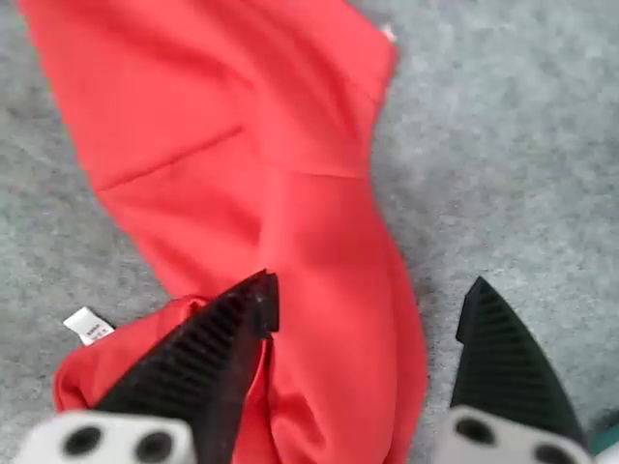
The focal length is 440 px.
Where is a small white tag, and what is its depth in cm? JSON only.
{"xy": [84, 323], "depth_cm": 19.8}
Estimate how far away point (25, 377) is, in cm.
21.9
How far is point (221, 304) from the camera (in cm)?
11.6
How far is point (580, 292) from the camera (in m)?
0.17
